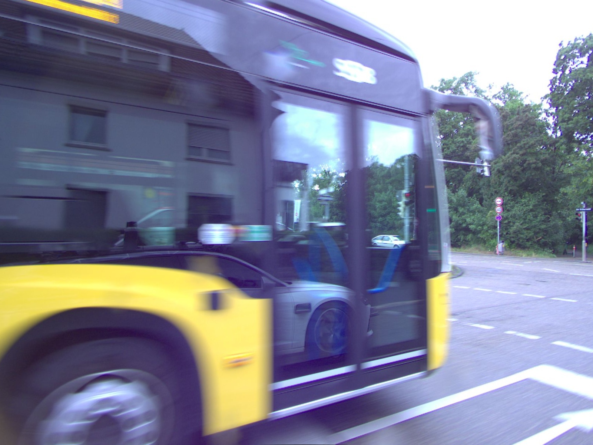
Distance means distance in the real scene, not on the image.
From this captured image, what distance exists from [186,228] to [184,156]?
2.15 m

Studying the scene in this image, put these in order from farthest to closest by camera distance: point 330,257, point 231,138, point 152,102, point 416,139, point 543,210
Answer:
point 543,210
point 416,139
point 330,257
point 231,138
point 152,102

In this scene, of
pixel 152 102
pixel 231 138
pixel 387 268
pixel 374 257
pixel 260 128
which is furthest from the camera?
pixel 260 128

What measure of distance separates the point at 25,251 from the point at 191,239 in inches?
28.5

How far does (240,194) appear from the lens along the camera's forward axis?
7.15ft

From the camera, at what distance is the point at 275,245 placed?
3.66m

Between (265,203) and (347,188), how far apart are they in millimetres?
2411

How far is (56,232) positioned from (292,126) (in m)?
3.12

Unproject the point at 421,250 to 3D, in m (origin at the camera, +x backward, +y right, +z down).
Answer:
(-3.00, 1.04, 0.23)

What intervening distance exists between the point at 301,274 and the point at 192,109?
186cm

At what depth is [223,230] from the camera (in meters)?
2.11

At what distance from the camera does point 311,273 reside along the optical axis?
3450 millimetres

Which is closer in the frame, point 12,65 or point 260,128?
point 12,65

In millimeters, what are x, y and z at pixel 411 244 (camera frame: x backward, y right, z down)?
(-2895, 921, 167)

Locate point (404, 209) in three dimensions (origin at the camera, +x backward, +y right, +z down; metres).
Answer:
(-2.84, 0.85, -0.10)

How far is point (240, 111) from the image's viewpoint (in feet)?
7.02

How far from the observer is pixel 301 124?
14.3ft

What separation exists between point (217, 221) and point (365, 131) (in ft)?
5.88

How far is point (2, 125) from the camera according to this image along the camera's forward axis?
1.80m

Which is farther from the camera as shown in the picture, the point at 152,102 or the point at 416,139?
the point at 416,139

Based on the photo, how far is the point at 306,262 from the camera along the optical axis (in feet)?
11.6

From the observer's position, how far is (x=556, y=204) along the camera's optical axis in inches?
1308

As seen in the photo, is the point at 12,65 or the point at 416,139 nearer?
the point at 12,65
